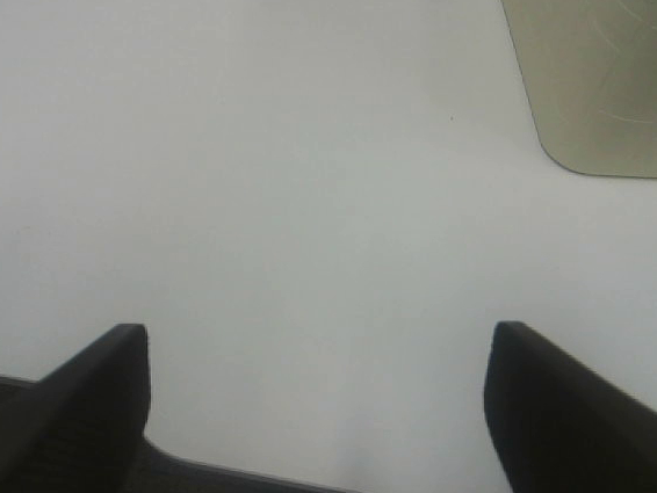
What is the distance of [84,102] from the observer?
1.380ft

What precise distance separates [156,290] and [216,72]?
0.619 feet

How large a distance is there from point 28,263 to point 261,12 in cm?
27.8

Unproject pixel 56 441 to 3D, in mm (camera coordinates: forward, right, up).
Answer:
(81, -37, -27)

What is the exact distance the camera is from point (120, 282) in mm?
355

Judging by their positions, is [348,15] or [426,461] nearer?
[426,461]

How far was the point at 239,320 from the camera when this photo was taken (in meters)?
0.349

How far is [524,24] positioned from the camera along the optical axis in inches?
18.19

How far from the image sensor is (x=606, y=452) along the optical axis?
0.264ft

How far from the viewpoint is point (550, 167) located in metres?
0.428

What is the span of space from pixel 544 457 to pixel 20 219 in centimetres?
36.0

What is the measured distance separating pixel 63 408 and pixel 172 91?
15.17 inches

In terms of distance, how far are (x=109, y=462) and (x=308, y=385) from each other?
239 mm

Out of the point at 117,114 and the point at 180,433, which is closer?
the point at 180,433

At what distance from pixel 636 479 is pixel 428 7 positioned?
49.8cm

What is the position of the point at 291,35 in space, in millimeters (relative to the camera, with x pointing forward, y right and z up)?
(475, -30, 176)

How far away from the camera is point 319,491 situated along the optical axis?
308 mm

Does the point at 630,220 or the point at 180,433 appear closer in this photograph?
the point at 180,433

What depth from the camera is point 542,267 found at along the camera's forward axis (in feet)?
1.265

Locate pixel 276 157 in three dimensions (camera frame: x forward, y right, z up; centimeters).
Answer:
(41.2, -3.7, 6.4)

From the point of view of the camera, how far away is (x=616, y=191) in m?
0.422
